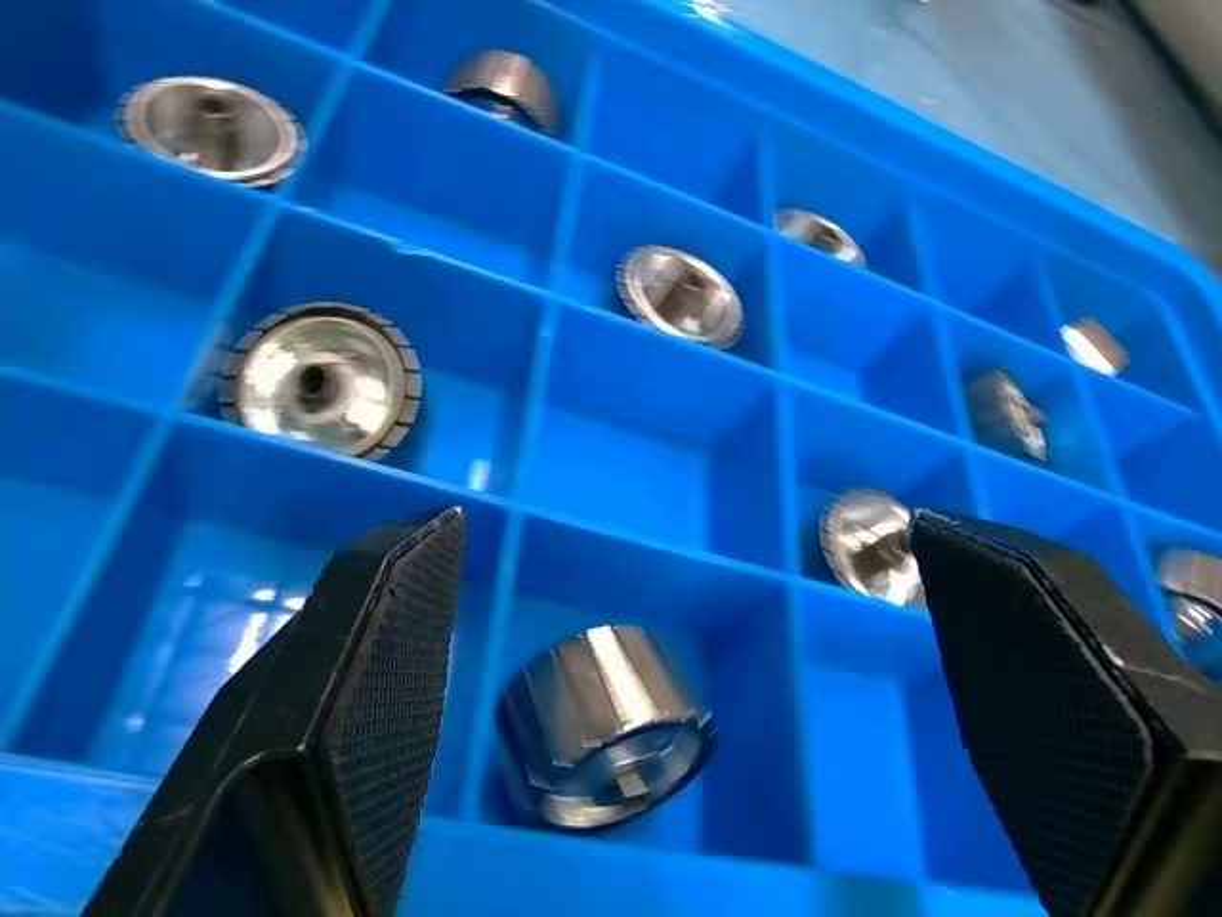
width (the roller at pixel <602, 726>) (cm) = 3.1
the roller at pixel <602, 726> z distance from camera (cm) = 11.9
